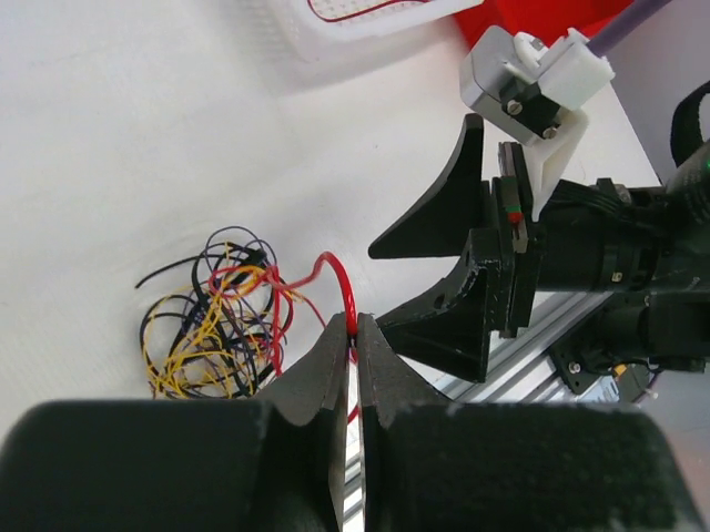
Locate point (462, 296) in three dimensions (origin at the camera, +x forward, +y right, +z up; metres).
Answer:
(0.210, 0.050, -0.011)

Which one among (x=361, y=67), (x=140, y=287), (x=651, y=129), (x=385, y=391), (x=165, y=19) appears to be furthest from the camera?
(x=651, y=129)

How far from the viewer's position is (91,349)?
1.197 feet

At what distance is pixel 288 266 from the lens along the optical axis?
43.7 centimetres

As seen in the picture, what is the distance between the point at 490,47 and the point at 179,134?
333 millimetres

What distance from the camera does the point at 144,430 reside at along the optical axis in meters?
0.03

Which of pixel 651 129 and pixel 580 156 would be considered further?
pixel 651 129

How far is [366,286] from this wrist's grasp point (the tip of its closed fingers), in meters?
0.31

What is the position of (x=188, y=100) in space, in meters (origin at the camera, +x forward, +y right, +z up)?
(0.429, -0.168, 0.171)

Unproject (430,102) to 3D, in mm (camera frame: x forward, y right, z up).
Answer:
(534, 90, 210)

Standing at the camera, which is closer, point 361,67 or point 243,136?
point 243,136

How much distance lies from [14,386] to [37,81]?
26.5 cm

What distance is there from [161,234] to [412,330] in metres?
0.27

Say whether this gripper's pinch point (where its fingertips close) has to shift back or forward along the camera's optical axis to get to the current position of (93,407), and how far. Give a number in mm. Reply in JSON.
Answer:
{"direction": "back", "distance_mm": 116}

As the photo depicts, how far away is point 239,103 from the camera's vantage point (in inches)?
17.58

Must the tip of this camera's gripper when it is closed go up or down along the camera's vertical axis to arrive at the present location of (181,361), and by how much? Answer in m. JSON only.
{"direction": "down", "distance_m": 0.062}

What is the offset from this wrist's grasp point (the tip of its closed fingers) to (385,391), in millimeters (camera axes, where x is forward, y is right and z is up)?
(-69, 7, -5)

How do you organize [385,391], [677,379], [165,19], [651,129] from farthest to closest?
[651,129] > [677,379] > [165,19] > [385,391]

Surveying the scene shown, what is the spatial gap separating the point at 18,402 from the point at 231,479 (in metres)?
0.42

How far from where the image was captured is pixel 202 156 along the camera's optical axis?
1.393 ft

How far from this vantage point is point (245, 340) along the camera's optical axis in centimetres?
40.9

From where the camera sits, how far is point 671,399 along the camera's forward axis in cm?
60.1

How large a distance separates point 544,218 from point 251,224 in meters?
0.29

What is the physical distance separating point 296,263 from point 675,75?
638 mm

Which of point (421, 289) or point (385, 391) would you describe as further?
point (421, 289)

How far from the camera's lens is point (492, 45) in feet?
0.59

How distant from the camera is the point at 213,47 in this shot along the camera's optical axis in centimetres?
44.7
